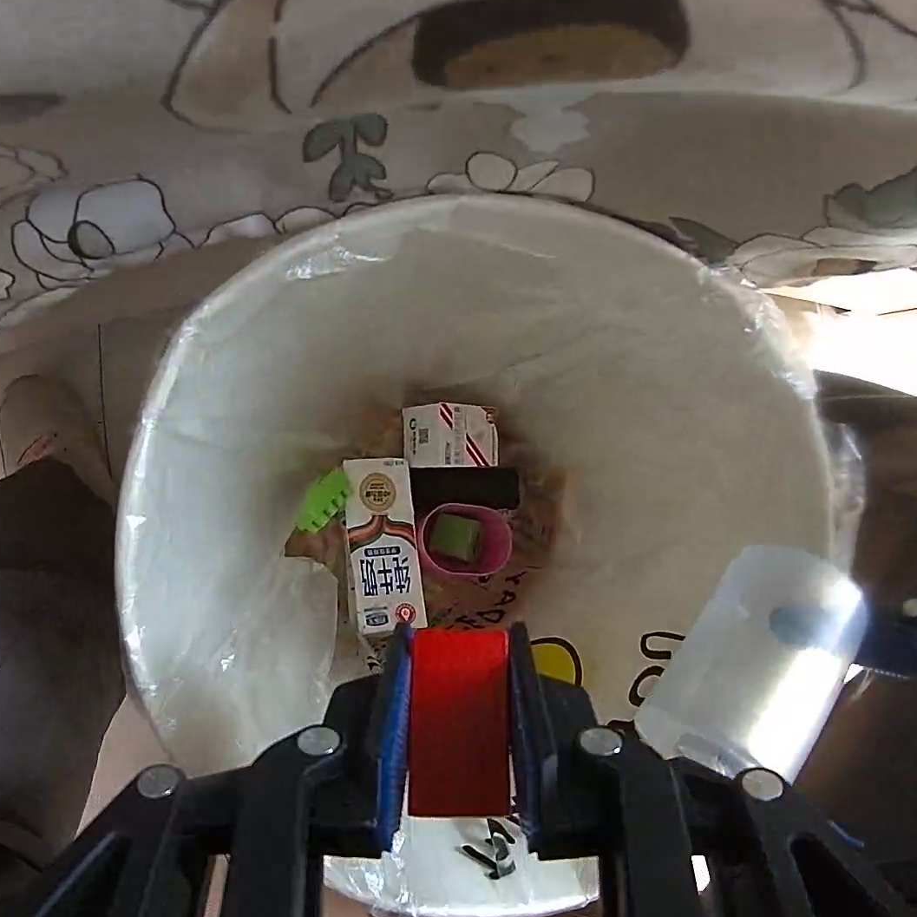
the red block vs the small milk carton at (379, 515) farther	small milk carton
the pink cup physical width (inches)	3
